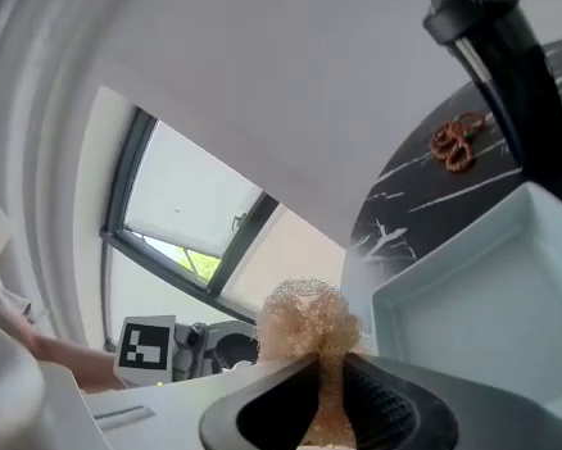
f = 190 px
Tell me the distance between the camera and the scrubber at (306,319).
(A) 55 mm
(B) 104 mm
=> (B) 104 mm
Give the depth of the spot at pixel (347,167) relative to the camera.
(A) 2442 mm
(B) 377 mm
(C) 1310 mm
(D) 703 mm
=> (D) 703 mm
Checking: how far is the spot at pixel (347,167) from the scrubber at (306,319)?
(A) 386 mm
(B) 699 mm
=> (B) 699 mm
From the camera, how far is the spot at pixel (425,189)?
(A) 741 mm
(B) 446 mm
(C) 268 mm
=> (C) 268 mm
